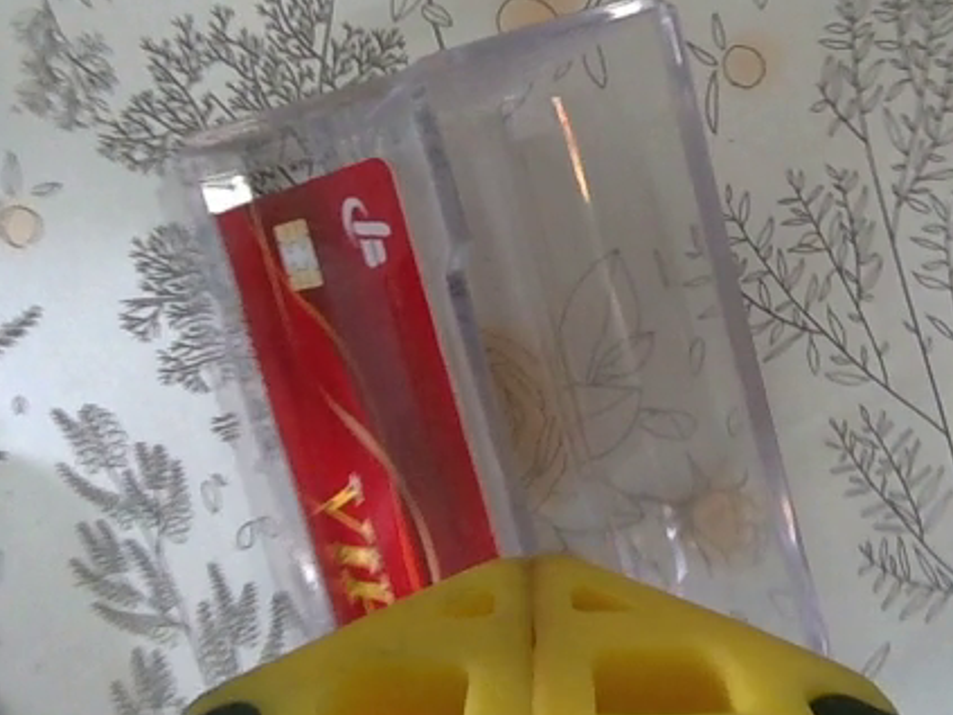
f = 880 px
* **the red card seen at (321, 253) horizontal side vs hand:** left
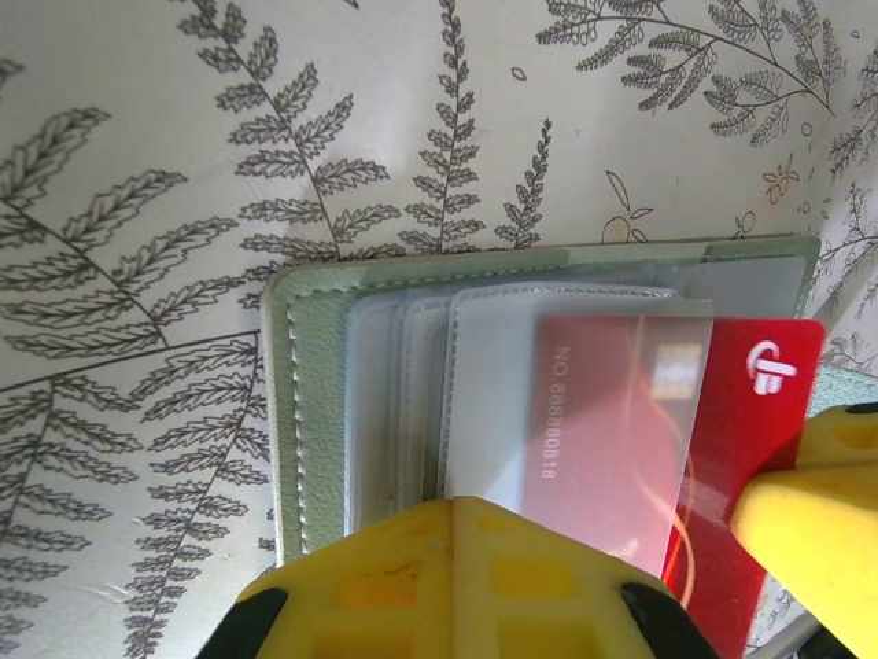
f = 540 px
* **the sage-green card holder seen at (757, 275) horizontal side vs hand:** right
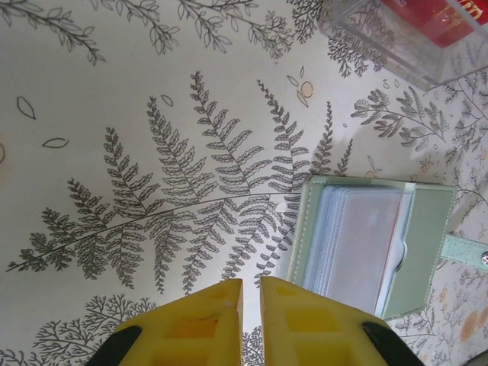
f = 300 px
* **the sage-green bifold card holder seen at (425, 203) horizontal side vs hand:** right
